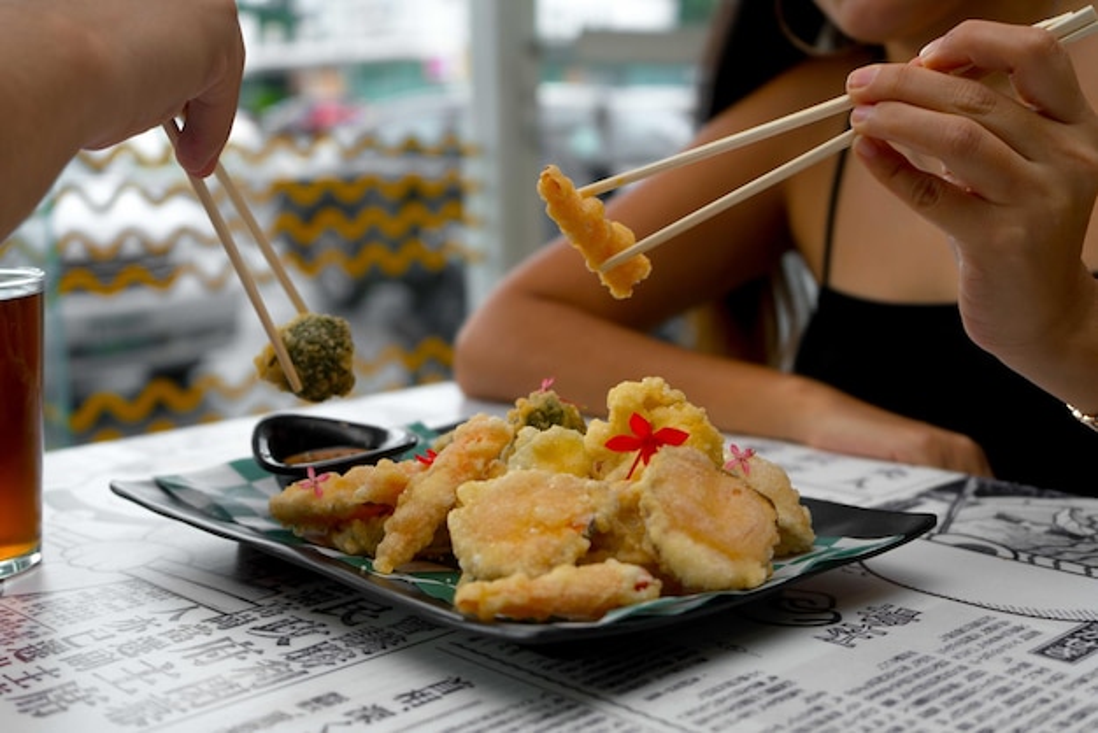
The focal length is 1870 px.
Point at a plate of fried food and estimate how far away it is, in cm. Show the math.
Position in the image: (548, 518)
Edges: (113, 490), (926, 525)
Size in pixels = √((926 - 113)² + (525 - 490)²) = 814 px
Physical size ≈ 28.3 cm
Depth = focal length · physical size / size in pixels = 1870 · 28.3 / 814 = 65.0 cm
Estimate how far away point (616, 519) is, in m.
0.634
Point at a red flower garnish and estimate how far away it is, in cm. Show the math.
Position in the image: (644, 441)
Edges: (609, 448), (686, 432)
Size in pixels = √((686 - 609)² + (448 - 432)²) = 79 px
Physical size ≈ 2.8 cm
Depth = focal length · physical size / size in pixels = 1870 · 2.8 / 79 = 66.3 cm
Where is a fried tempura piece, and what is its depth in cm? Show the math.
Position in the image: (558, 593)
Edges: (455, 604), (658, 583)
Size in pixels = √((658 - 455)² + (604 - 583)²) = 204 px
Physical size ≈ 6.5 cm
Depth = focal length · physical size / size in pixels = 1870 · 6.5 / 204 = 59.6 cm
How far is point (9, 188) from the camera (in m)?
0.614
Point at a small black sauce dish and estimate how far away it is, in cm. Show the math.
Position in the image: (321, 444)
Edges: (251, 448), (418, 441)
Size in pixels = √((418 - 251)² + (448 - 441)²) = 167 px
Physical size ≈ 7.1 cm
Depth = focal length · physical size / size in pixels = 1870 · 7.1 / 167 = 79.5 cm
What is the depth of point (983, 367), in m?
1.020
